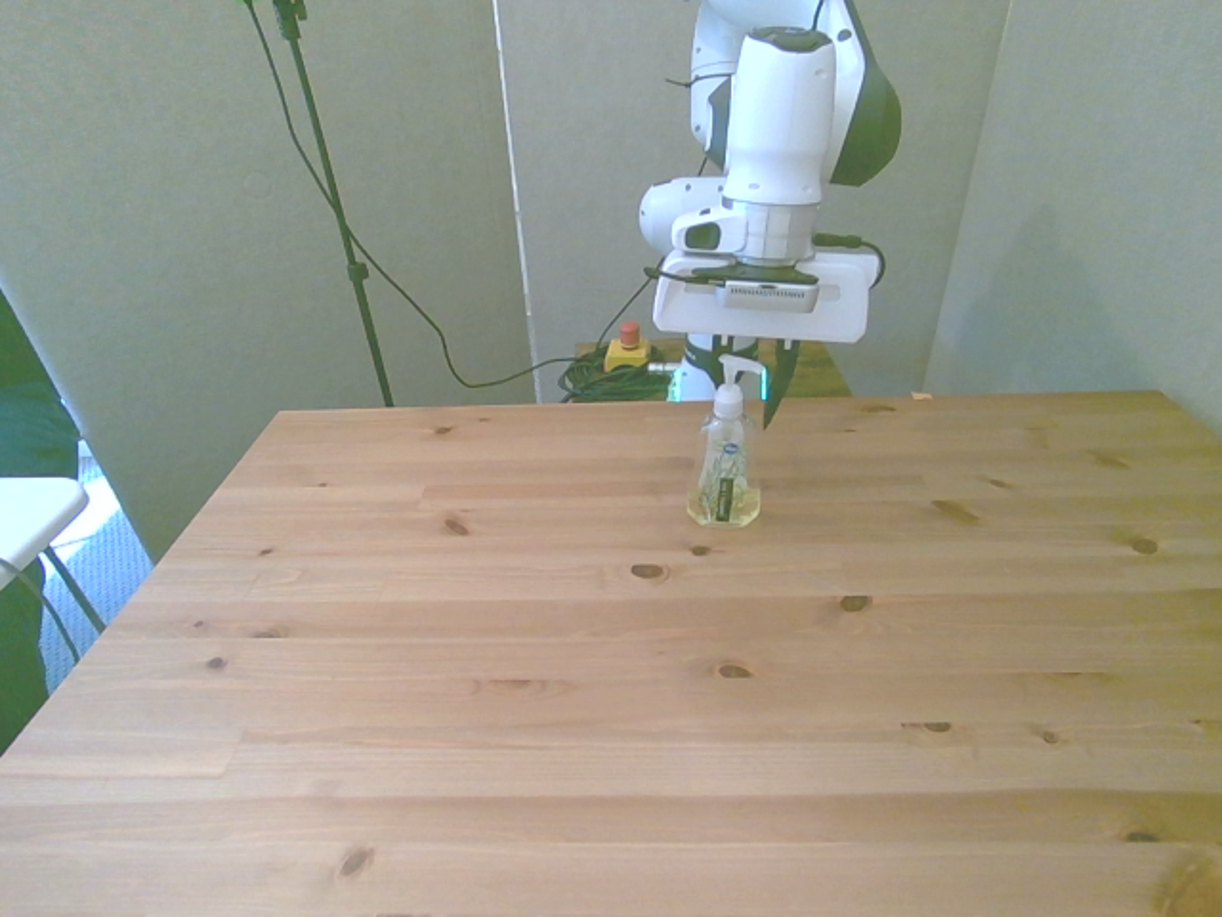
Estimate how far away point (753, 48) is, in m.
0.60
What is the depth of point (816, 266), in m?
0.67
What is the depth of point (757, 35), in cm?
60.1
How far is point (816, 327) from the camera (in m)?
0.70
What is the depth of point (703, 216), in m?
0.68
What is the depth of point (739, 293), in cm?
69.1
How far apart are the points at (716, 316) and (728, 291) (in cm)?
2.5
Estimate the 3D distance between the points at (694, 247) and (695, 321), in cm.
7.3
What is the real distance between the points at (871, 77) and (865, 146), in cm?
6.6
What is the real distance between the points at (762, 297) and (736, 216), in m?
0.08
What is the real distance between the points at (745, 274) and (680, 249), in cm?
6.3
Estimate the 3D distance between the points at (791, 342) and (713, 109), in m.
0.22
